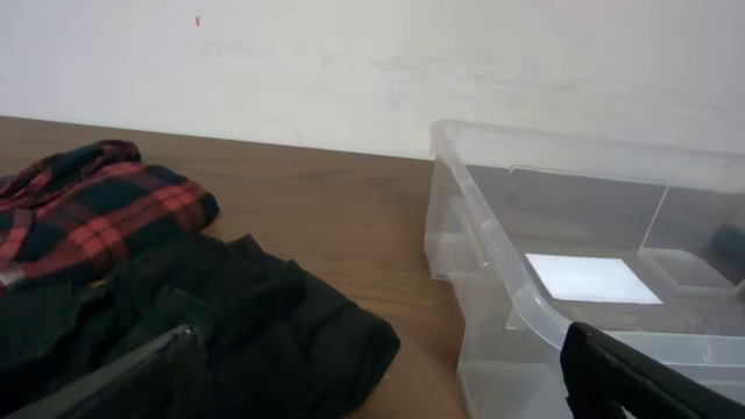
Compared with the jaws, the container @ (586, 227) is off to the right.
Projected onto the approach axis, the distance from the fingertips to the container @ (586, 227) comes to 13 inches.
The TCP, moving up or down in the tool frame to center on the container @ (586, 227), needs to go 6 inches down.
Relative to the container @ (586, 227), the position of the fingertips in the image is lower.
